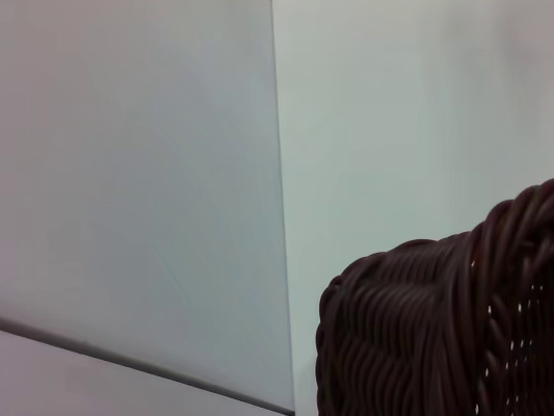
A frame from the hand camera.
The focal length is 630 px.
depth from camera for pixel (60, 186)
Estimated at 29.9 cm.
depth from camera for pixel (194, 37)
Estimated at 47.8 cm.
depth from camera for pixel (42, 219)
Estimated at 28.2 cm.
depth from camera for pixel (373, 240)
Estimated at 50.3 cm.
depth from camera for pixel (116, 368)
Estimated at 30.0 cm.
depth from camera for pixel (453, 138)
Estimated at 50.9 cm.
